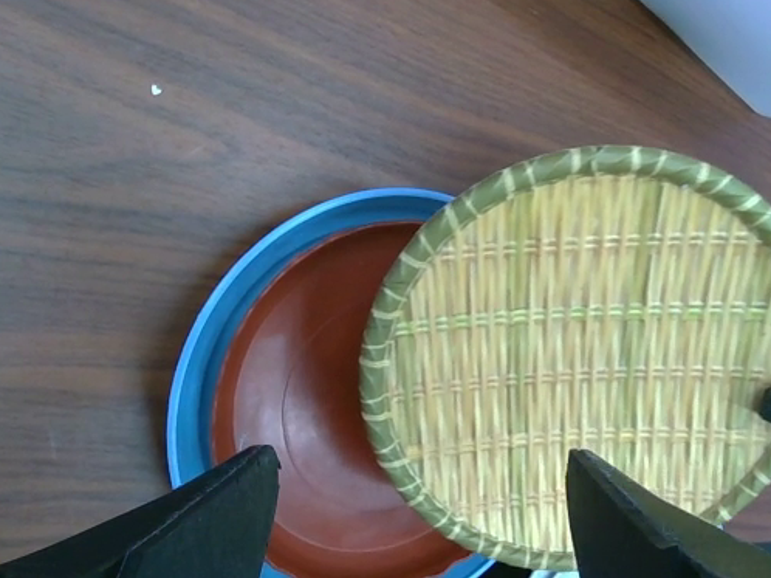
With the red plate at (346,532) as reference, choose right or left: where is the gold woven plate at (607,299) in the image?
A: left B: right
B
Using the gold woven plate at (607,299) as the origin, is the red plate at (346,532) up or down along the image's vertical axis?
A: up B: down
B
